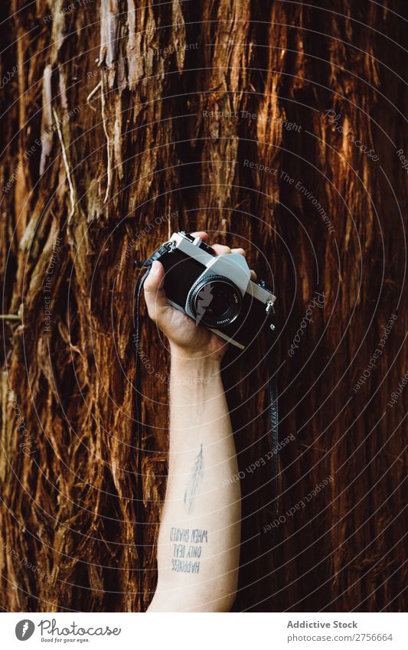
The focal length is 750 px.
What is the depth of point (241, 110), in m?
0.810
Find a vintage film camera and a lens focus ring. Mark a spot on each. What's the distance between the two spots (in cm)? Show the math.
Vintage film camera: pixel (214, 289), depth ~ 75.9 cm
Lens focus ring: pixel (214, 302), depth ~ 76.5 cm
Difference in the image plane ~ 1.2 cm
Depth difference = 76.5 - 75.9 = 0.6 cm
Total distance = sqrt(difference in the image plane**2 + depth difference**2) = sqrt(1.2**2 + 0.6**2) = 1.3 cm
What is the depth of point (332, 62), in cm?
82.0
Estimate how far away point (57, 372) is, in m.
0.838
